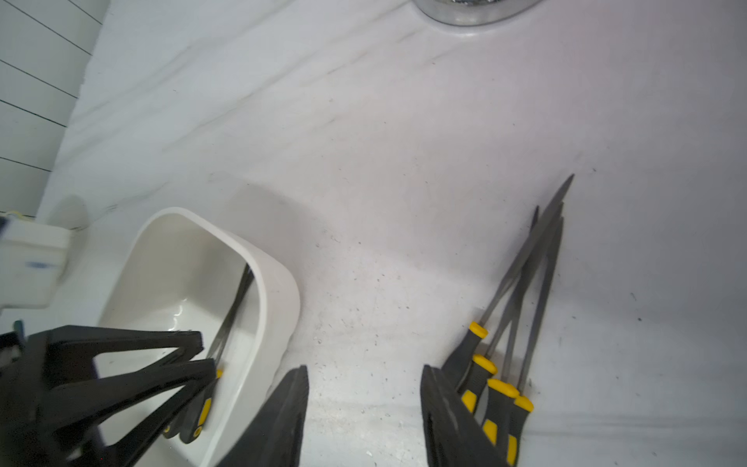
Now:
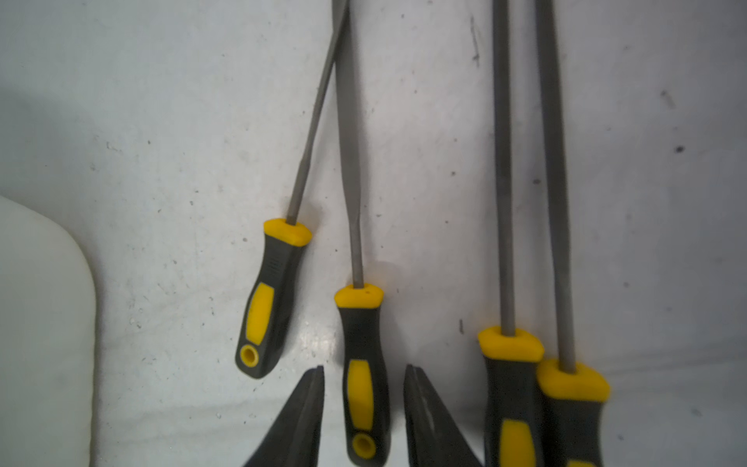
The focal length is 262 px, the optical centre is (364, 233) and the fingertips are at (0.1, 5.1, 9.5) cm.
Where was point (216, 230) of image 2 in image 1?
[390, 298]
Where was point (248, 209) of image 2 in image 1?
[413, 292]
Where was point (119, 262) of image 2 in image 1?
[317, 300]
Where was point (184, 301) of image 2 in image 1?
[357, 333]
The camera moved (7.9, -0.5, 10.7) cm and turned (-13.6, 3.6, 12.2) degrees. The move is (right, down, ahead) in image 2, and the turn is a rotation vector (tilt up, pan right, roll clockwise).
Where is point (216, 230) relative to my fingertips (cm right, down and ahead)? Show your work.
Match in image 1: (390, 298)
Lens distortion: small
Corrected for the turn = (390, 298) rotated by (13.6, -3.6, -12.2) degrees = (379, 230)
Disparity in x = 379 − 216 = 163 px
Pixels from centre = 379 − 364 = 15 px
Depth = (focal length × move right − pixels from centre × move ahead) / disparity = (262 × 7.9 − 15 × 10.7) / 163 = (2069.8 − 160.5) / 163 = 1909.3 / 163 = 11.7 cm
Right of the camera = (x − centre x) × depth / focal length = (216 − 364) × 11.7 / 262 = -6.6 cm
Down from the camera = (y − centre y) × depth / focal length = (230 − 233) × 11.7 / 262 = -0.1 cm
From the fingertips = (right, down, depth) − fingertips = (-6.6, -0.1, 11.7) − (0.1, 5.1, 9.5) = (-6.7, -5.2, 2.2) cm
Would closing now pinch that exact spot? no
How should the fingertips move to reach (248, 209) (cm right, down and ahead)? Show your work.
Match in image 1: (413, 292)
Lens distortion: small
Corrected for the turn = (413, 292) rotated by (13.6, -3.6, -12.2) degrees = (400, 219)
Disparity in x = 400 − 248 = 152 px
Pixels from centre = 400 − 364 = 36 px
Depth = (focal length × move right − pixels from centre × move ahead) / disparity = (262 × 7.9 − 36 × 10.7) / 152 = (2069.8 − 385.2) / 152 = 1684.6 / 152 = 11.1 cm
Right of the camera = (x − centre x) × depth / focal length = (248 − 364) × 11.1 / 262 = -4.9 cm
Down from the camera = (y − centre y) × depth / focal length = (209 − 233) × 11.1 / 262 = -1.0 cm
From the fingertips = (right, down, depth) − fingertips = (-4.9, -1.0, 11.1) − (0.1, 5.1, 9.5) = (-5.0, -6.1, 1.6) cm
Would closing now pinch that exact spot? no
